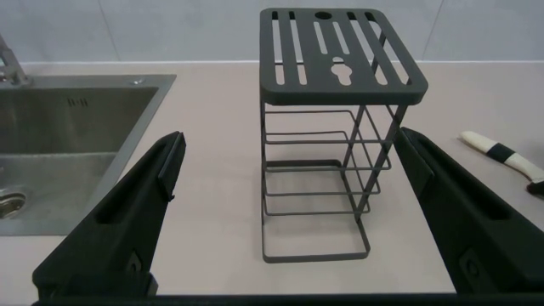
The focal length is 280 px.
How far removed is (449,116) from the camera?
1.631 feet

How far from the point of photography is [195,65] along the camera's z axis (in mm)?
656

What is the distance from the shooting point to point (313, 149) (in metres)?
0.426

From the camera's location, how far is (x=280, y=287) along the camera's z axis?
0.275m

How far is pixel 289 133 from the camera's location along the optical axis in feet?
1.454

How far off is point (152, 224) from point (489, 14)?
0.840m

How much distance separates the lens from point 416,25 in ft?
2.083

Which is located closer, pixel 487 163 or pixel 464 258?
pixel 464 258

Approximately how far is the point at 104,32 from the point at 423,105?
702 mm

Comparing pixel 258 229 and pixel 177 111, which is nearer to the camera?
pixel 258 229

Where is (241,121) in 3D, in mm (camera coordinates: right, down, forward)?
(-48, -67, 484)

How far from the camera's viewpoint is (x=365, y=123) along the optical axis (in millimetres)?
474

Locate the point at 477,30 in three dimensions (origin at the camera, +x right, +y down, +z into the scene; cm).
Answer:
(49.3, -30.9, 64.7)

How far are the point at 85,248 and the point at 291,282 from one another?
24.1 cm

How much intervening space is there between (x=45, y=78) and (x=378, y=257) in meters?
0.739

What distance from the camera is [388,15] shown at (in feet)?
2.031
